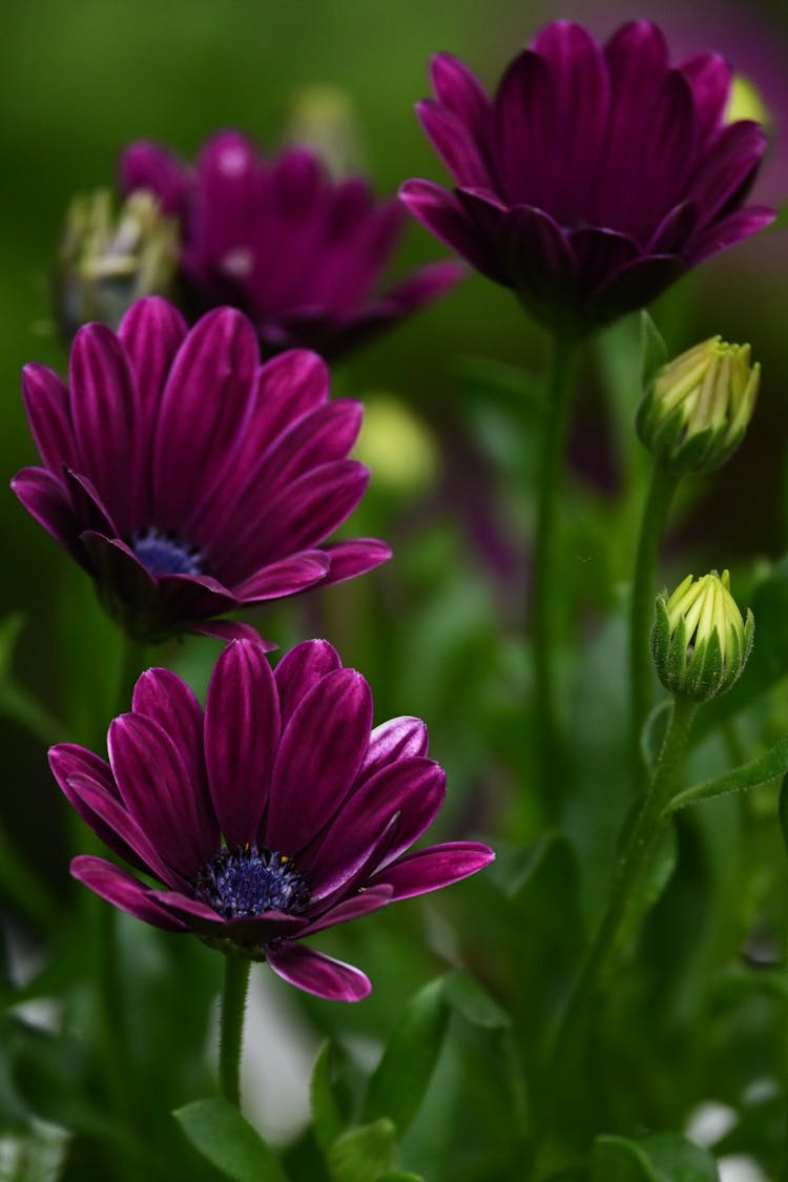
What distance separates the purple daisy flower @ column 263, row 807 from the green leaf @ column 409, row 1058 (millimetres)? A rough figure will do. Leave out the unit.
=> 37
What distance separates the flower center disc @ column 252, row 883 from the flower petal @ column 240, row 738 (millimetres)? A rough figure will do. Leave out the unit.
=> 25
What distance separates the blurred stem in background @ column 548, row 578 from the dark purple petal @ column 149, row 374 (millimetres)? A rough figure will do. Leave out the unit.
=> 64
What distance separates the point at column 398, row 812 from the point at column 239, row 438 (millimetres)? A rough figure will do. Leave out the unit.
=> 68
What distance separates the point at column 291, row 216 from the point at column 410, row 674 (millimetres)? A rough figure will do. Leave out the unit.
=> 93
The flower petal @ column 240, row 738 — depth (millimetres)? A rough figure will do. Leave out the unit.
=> 314
